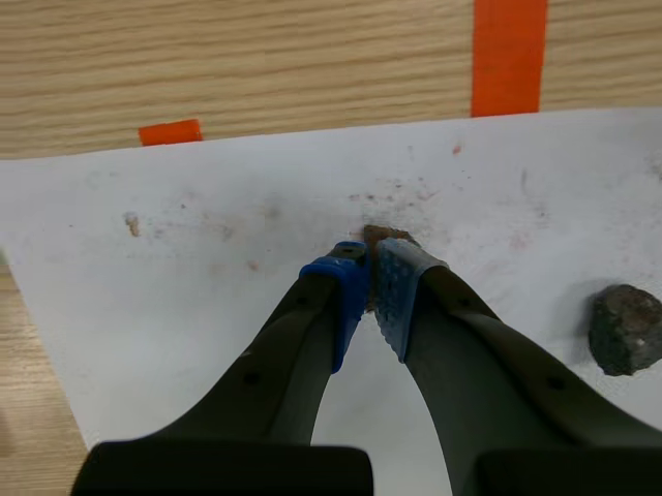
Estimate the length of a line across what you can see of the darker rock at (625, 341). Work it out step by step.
Physical size ≈ 3.0 cm
Edge pixels: (625, 285), (625, 374)
Apparent size = 374 − 285 = 89 px
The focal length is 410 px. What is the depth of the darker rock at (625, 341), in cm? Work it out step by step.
Depth = focal length × physical size ÷ apparent size = 410 × 3.0 ÷ 89 = 13.8 cm
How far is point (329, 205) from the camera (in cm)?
13.4
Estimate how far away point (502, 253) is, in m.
0.139
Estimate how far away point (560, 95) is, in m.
0.119
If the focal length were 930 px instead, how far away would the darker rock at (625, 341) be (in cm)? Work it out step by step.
Depth = focal length × physical size ÷ apparent size = 930 × 3.0 ÷ 89 = 31.3 cm
